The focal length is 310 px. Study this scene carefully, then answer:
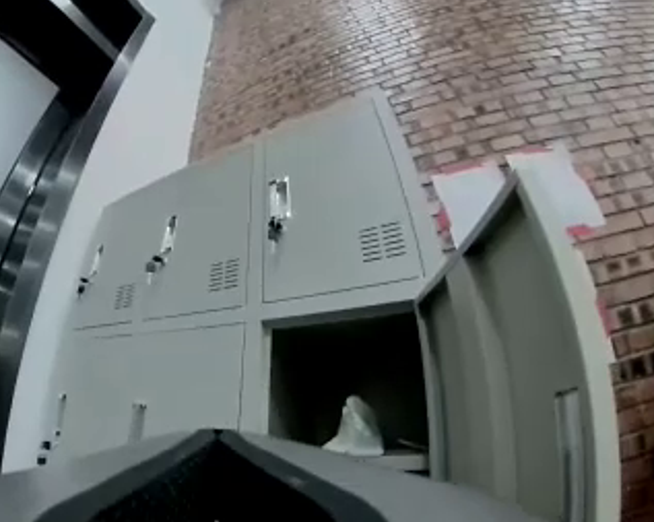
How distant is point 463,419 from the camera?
319 millimetres

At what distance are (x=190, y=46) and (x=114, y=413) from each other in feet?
7.511

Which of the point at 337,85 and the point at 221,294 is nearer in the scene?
the point at 221,294

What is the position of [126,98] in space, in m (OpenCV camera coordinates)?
(-0.822, -0.744, 1.090)

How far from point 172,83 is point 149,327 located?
151.6 cm

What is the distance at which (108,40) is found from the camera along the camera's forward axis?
1.029 m

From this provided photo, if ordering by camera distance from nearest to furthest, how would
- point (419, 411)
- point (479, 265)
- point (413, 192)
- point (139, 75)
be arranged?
point (479, 265), point (413, 192), point (419, 411), point (139, 75)

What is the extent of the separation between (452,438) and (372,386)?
334 mm

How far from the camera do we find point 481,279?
0.309 metres

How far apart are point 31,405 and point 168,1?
256.5 centimetres

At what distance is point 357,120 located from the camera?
648 mm

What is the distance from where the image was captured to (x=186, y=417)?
1.480 feet

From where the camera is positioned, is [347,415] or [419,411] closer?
[347,415]

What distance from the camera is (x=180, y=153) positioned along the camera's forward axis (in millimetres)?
1366

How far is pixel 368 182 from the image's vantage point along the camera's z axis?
569 millimetres

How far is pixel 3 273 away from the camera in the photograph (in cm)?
58.6

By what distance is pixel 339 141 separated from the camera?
63.6 cm

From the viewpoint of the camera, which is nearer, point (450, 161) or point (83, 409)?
point (83, 409)

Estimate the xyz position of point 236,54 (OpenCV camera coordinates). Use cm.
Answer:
(-53.4, -142.1, 186.6)

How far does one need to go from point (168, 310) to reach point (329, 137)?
495mm

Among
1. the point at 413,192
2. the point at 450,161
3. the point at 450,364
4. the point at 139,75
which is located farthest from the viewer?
the point at 139,75

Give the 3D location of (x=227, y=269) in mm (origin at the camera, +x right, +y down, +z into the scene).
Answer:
(-186, 15, 572)

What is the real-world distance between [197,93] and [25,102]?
1065 millimetres
